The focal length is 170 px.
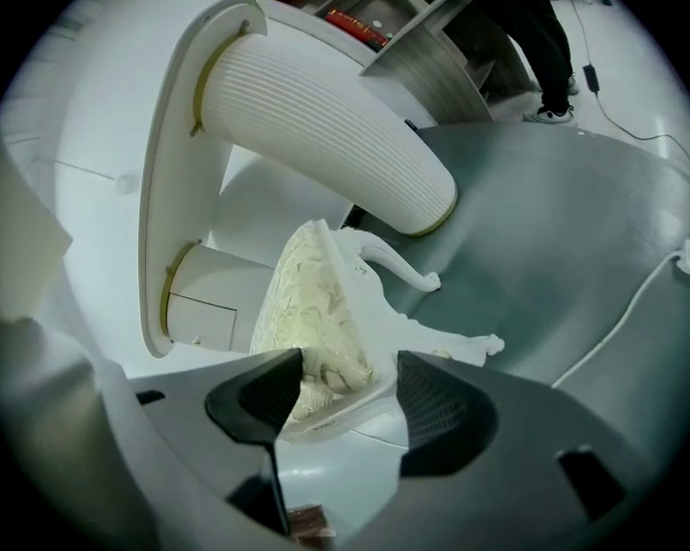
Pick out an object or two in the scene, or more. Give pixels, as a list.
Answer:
- ribbed pedestal (321, 136)

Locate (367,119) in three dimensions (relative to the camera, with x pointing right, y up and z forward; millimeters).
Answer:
(55, 386, 323)

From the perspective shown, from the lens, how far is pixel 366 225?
888 millimetres

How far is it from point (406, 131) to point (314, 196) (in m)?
0.556

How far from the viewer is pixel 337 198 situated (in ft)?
2.807

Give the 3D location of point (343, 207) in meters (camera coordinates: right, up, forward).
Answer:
(-0.006, 0.379, 0.894)

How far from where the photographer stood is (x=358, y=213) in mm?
947

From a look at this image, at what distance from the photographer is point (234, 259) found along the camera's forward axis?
544mm

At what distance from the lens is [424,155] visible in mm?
408

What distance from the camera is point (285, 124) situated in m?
0.300

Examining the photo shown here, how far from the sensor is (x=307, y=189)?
0.780 meters

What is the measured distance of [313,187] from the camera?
78.7 centimetres
